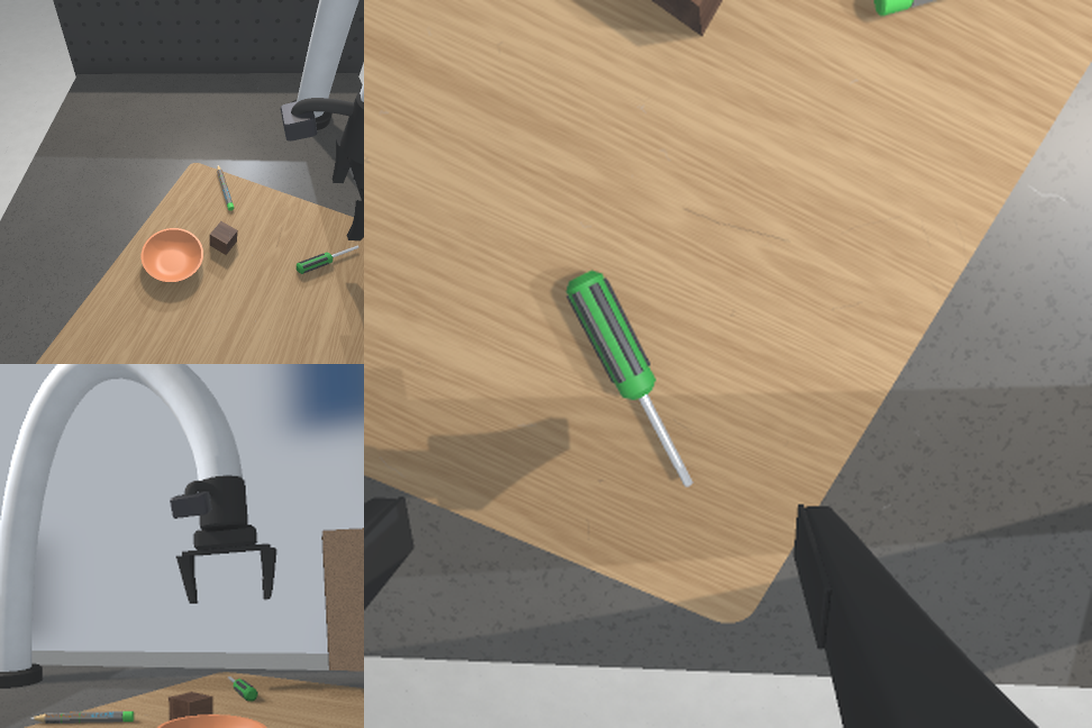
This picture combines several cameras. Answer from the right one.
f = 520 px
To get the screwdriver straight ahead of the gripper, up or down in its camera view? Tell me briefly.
Up.
